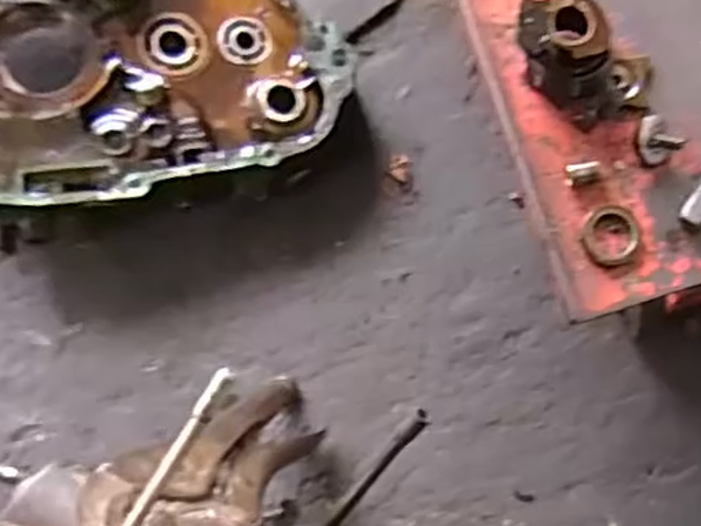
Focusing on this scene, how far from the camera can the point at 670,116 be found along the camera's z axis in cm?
36.0

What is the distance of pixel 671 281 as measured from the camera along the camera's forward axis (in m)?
0.341

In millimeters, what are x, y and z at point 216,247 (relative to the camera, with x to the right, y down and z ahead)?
(-78, -7, 536)

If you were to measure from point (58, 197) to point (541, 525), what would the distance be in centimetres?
33.9

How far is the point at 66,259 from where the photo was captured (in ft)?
1.770

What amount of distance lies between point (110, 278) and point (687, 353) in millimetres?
365

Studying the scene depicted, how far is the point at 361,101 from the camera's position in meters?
0.557

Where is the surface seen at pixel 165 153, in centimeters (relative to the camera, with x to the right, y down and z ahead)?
(-10.1, -6.0, 51.2)

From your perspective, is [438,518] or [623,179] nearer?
[623,179]

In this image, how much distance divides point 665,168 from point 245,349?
0.285 m

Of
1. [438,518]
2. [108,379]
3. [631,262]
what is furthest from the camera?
[108,379]

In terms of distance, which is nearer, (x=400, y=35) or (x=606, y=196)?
(x=606, y=196)

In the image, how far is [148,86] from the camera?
52.3 cm

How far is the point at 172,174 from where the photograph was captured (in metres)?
0.504

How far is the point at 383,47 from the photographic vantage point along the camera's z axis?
568 millimetres

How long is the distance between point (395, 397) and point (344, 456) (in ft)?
0.160

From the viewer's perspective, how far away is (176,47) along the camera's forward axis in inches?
21.51

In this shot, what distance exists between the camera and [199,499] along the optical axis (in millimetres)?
342

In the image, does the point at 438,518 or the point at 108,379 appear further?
the point at 108,379

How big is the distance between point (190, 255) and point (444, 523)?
0.229m

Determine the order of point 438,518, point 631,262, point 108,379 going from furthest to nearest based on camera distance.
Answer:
point 108,379 > point 438,518 > point 631,262

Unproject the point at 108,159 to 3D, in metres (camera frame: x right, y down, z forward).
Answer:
(-0.129, -0.054, 0.503)

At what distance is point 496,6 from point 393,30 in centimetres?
19.8
